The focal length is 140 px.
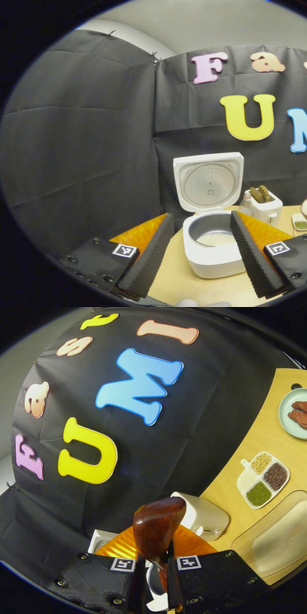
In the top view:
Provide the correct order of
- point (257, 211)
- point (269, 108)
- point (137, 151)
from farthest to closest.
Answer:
point (137, 151) → point (269, 108) → point (257, 211)

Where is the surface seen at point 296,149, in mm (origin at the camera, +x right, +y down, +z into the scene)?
(793, -33, 446)

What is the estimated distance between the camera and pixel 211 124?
798 mm

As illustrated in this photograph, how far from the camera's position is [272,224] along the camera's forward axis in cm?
33.1

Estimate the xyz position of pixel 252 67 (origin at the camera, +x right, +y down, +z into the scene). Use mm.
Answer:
(594, -688, 560)

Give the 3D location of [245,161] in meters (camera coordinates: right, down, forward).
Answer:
(0.543, 0.055, 0.677)

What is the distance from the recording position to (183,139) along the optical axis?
0.93 m

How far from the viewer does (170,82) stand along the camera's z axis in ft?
3.21

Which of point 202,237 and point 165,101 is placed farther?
point 165,101

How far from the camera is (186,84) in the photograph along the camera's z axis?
0.89m

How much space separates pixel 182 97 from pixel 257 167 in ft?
2.48

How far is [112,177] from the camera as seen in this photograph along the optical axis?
770mm

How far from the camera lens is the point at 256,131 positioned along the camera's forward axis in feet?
2.02

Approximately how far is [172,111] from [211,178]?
2.294ft

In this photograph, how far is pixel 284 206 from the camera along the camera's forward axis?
443 mm

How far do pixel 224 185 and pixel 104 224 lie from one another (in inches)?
27.40

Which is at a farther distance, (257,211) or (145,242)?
(257,211)

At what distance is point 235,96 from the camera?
67.4 centimetres

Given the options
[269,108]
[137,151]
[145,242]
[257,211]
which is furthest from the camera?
[137,151]

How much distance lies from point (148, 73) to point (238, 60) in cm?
75.1

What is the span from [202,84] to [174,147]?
0.56 m

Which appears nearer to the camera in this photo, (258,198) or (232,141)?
(258,198)

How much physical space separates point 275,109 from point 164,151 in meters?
0.84
